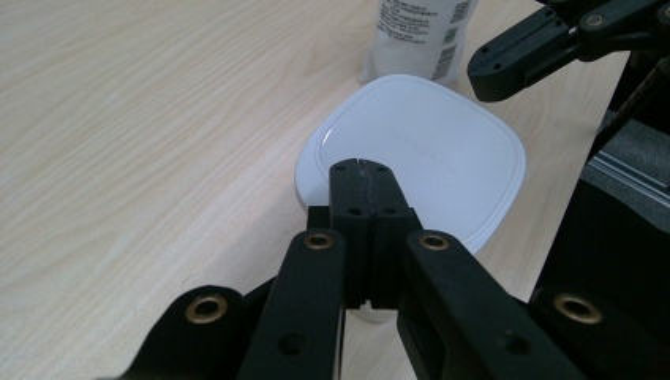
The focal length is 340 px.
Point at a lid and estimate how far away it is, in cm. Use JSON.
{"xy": [405, 124], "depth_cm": 12.8}
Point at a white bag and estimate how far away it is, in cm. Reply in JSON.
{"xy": [417, 43], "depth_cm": 26.8}
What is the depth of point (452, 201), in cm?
10.7
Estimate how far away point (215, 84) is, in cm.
30.0
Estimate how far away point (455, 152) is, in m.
0.12
